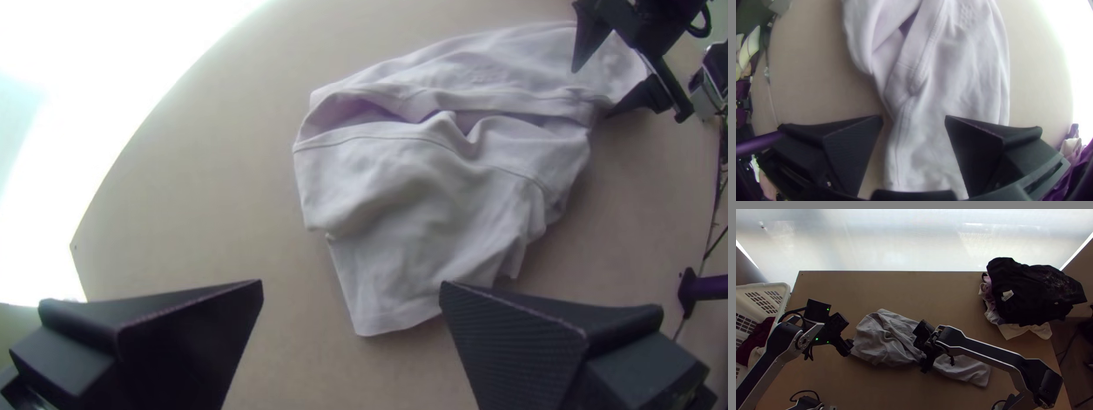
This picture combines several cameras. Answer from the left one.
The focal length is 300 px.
Depth of the shirt at (422, 199) from the viewer? Reply in plain English.
Depth: 211 mm.
distance camera the surface at (459, 179)
Reply in plain English.
It's roughly 211 mm from the lens.
Camera distance of the surface at (145, 253)? Reply in plain English.
I'd say 304 mm.
